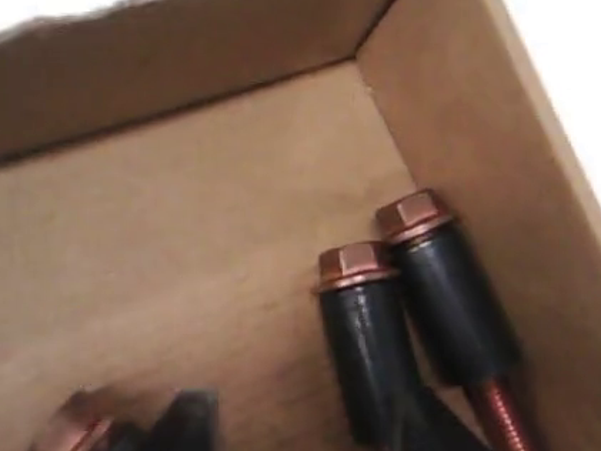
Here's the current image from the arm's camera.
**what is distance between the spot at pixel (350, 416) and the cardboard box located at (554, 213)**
6.1 cm

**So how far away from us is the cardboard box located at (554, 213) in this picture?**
14.0 cm

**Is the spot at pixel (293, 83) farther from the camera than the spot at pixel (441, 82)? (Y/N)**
Y

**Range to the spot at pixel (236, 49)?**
15.6 cm

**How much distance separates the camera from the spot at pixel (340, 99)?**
18.6 cm

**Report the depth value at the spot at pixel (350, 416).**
15.4 cm

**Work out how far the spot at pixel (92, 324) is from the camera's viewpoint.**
15.6 cm

